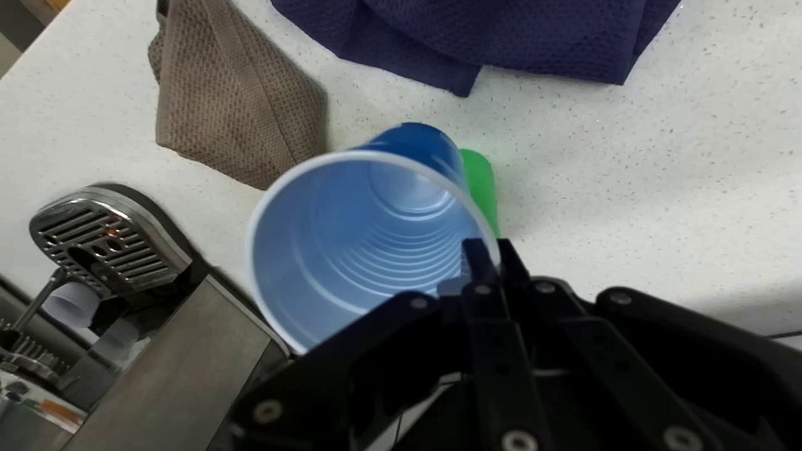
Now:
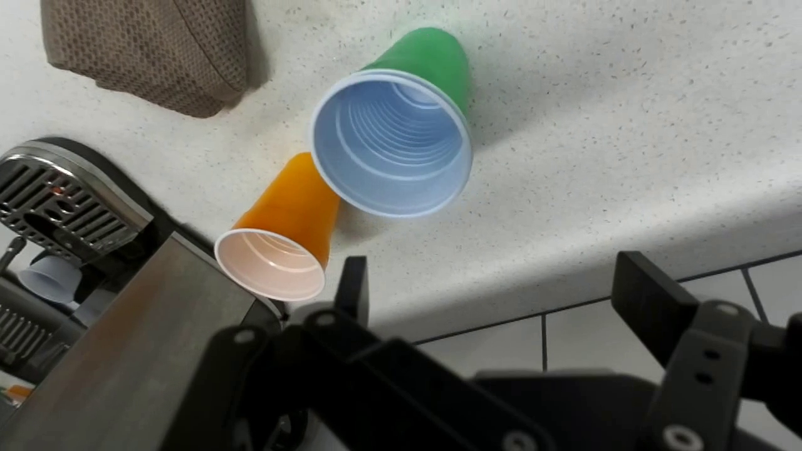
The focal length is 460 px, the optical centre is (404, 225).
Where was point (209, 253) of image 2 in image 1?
[236, 295]
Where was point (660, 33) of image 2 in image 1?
[646, 173]
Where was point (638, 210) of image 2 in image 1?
hidden
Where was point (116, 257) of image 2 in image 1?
[147, 292]
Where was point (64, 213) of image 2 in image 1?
[111, 251]
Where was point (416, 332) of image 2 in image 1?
hidden
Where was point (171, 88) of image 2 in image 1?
[253, 171]
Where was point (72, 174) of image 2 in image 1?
[130, 219]
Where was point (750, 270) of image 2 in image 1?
hidden
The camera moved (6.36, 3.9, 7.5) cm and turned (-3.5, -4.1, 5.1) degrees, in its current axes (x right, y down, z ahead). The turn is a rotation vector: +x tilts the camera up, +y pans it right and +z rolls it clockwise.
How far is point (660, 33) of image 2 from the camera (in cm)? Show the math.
In image 1: (646, 173)
Lens distortion: small
Corrected for the turn = (646, 173) rotated by (3.5, 4.1, -5.1) degrees = (685, 117)
Shift in y = 117 − 33 = 84 px
Pixels from centre = 117 − 225 = -108 px
Depth = (focal length × move down − pixels from centre × move ahead) / shift = (460 × 3.9 − (-108) × 7.5) / 84 = (1794 − (-810)) / 84 = 2604 / 84 = 31.0 cm
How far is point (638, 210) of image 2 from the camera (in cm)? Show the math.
In image 1: hidden, so can't triangulate
Depth ≈ 41.4 cm
